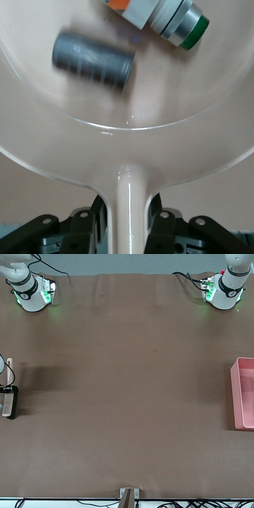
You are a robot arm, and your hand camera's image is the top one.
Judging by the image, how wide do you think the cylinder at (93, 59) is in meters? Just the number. 0.03
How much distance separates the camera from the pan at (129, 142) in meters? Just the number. 0.17
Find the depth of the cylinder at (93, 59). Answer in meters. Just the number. 0.15
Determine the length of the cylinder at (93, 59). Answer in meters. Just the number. 0.06
